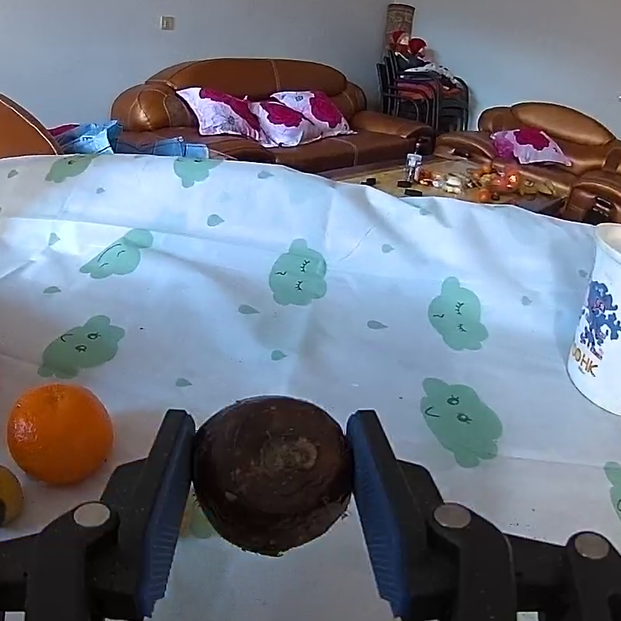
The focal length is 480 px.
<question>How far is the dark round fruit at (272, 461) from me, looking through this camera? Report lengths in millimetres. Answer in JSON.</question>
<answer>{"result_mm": 106}</answer>
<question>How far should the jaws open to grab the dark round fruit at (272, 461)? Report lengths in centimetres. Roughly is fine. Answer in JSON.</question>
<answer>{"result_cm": 4}</answer>
